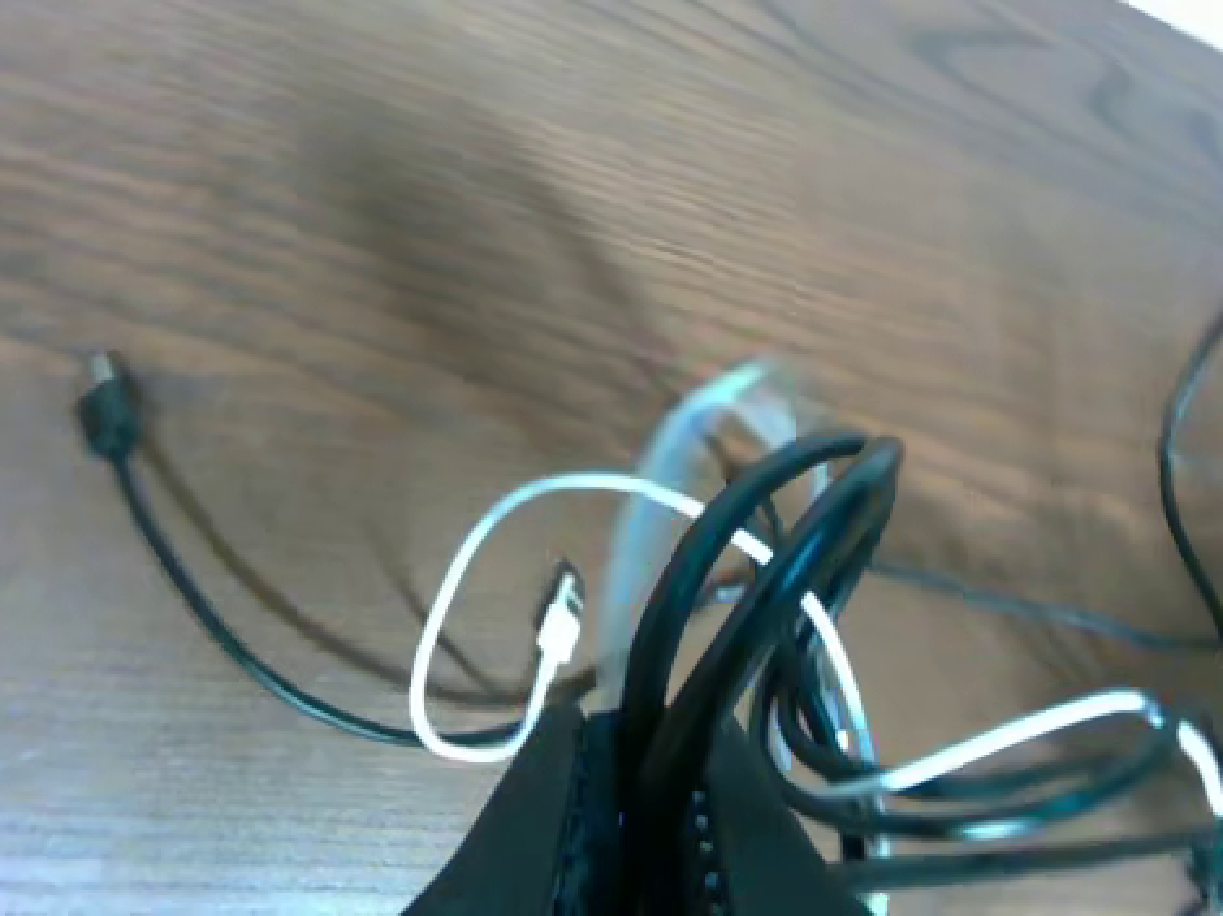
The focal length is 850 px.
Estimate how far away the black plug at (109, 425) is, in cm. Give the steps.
True span ≈ 3.3 cm
Endpoints: (96, 356), (117, 463)
Apparent span = √((117 − 96)² + (463 − 356)²) = 109 px
Distance from the camera = focal length × true span ÷ apparent span = 850 × 3.3 ÷ 109 = 25.7 cm
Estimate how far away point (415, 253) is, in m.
0.300
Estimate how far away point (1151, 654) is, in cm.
40.4
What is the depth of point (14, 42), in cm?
26.3
